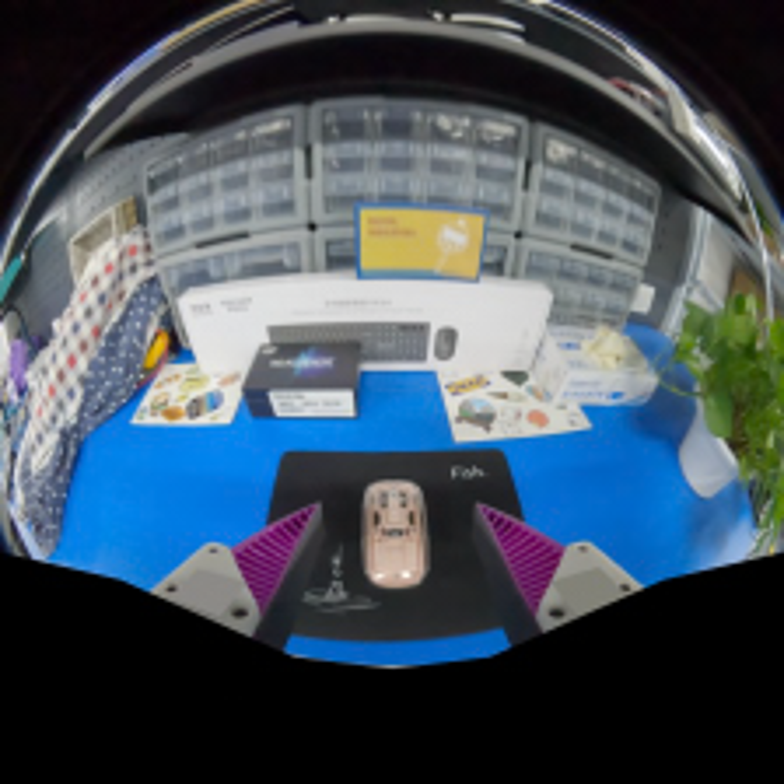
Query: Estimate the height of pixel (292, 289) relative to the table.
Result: Its height is 5 inches.
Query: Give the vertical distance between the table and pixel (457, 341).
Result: It's 2 inches up.
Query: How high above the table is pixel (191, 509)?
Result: Its height is 0 inches.
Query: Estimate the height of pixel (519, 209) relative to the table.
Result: It's 10 inches up.
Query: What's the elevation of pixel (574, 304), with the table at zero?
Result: It's 4 inches up.
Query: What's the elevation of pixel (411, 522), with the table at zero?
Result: Its height is 1 inch.
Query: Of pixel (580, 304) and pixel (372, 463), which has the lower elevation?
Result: Pixel (372, 463) is lower.
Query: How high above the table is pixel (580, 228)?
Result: It's 9 inches up.
